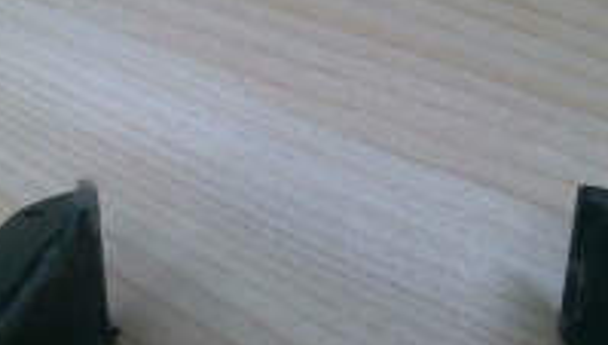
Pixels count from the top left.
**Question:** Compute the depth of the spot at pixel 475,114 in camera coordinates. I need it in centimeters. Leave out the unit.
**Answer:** 16.2

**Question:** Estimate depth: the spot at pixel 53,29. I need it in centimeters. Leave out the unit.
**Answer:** 17.1

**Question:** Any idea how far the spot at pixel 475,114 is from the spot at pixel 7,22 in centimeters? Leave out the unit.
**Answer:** 12.2

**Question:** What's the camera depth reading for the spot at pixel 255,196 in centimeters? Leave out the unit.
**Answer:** 15.2

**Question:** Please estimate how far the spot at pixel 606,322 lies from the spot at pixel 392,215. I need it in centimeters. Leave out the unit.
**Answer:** 6.1

